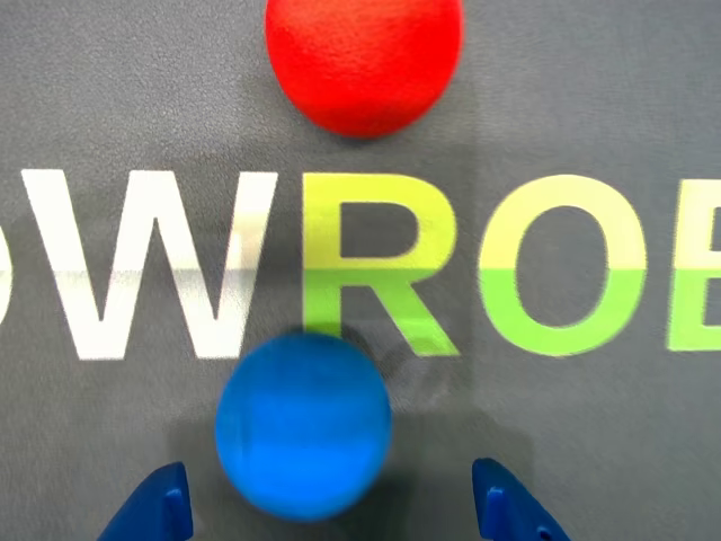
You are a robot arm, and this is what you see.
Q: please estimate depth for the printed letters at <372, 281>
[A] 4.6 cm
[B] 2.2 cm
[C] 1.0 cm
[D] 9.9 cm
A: [D]
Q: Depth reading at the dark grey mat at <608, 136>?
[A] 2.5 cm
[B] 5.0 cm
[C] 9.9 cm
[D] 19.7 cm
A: [C]
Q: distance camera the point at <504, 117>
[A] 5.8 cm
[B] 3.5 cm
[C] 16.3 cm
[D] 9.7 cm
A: [D]
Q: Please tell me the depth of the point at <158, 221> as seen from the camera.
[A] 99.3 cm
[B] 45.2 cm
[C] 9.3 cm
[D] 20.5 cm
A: [C]
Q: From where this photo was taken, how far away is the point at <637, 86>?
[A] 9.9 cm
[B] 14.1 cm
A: [A]
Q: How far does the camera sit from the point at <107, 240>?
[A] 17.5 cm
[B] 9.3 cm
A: [B]
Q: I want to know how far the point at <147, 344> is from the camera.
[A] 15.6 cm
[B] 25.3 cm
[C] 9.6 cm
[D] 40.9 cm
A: [C]
